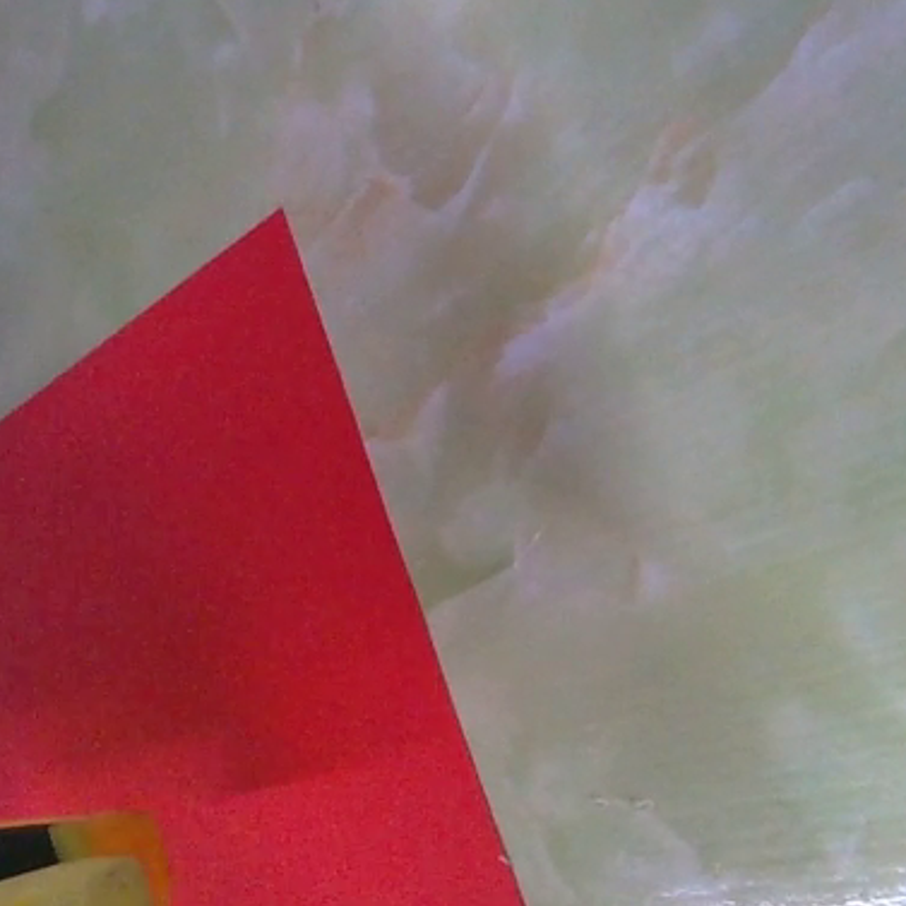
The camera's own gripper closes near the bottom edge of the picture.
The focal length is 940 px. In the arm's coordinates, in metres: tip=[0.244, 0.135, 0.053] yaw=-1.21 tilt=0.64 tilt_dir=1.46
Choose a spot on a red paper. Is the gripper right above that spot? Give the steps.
Red paper: at (142, 604)
Spot straight below the gripper: (709, 751)
Offset right in the image ≈ -0.121 m
Offset up in the image ≈ 0.008 m
Image right, in the arm's axes = (cos(yaw), sin(yaw)) = (cos(-1.21), sin(-1.21)) = (0.353, -0.936)
Image up, in the arm's axes = (-sin(yaw), cos(yaw)) = (0.936, 0.353)
Move = offset right × image right + offset up × image up = -0.121 × (0.353, -0.936) + 0.008 × (0.936, 0.353) = (-0.035, 0.116) m
Goal = tip + move = (0.244, 0.135) + (-0.035, 0.116) = (0.209, 0.251) m
Distance to move = √((-0.035)² + 0.116²) = 0.121 m
Lined up (within 0.02 m)? 0.121 ≥ 0.02, so no
